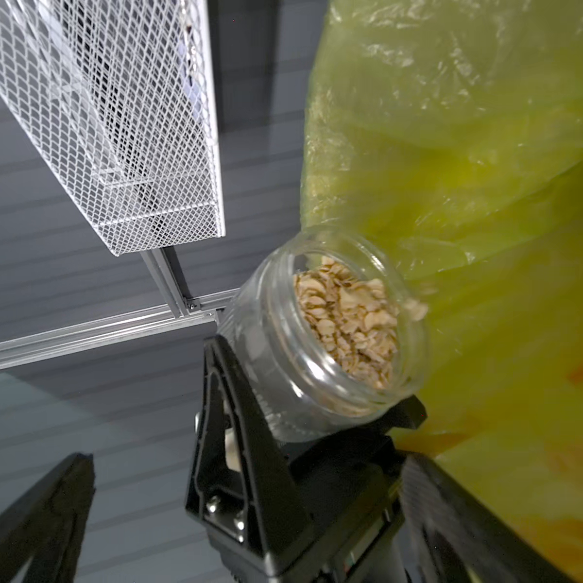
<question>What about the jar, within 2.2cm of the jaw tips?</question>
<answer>no</answer>
